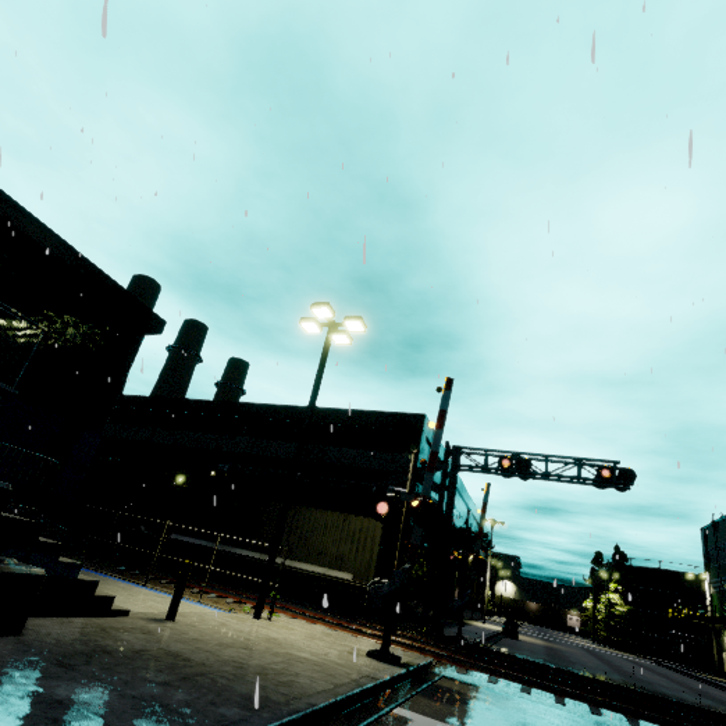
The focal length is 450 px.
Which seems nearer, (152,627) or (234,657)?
(234,657)

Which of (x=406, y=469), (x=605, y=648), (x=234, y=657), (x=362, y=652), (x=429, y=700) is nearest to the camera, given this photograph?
(x=234, y=657)

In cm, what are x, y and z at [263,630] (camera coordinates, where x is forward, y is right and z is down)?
(1040, -245, 662)

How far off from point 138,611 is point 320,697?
19.8ft

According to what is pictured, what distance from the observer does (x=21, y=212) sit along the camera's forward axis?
15.0m

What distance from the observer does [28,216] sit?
1516 cm

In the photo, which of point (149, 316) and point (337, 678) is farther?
point (149, 316)

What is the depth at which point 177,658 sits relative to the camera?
6.31 m

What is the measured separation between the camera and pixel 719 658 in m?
44.8

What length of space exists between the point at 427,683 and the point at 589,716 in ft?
13.2

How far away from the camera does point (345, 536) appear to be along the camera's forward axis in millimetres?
19092

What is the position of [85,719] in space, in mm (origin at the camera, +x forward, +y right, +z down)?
(3720, -2512, 3242)

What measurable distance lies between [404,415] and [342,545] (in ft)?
30.1

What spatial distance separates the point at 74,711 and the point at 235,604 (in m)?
12.1

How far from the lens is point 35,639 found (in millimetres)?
5647

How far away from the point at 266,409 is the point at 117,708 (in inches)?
1009

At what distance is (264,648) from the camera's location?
8.41 meters

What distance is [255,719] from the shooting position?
181 inches

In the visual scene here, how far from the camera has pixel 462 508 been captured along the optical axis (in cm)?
4036

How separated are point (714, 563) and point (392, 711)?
188 ft

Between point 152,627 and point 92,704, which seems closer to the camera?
point 92,704

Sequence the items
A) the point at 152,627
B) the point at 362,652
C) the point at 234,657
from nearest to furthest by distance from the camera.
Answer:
the point at 234,657, the point at 152,627, the point at 362,652

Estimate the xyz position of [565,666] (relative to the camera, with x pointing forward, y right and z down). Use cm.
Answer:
(2193, 1018, 1549)
